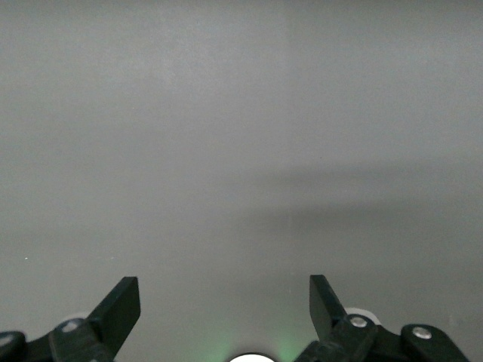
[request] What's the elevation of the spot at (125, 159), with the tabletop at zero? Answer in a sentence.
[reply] Its height is 0.0 cm.
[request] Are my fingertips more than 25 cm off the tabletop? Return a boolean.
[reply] true
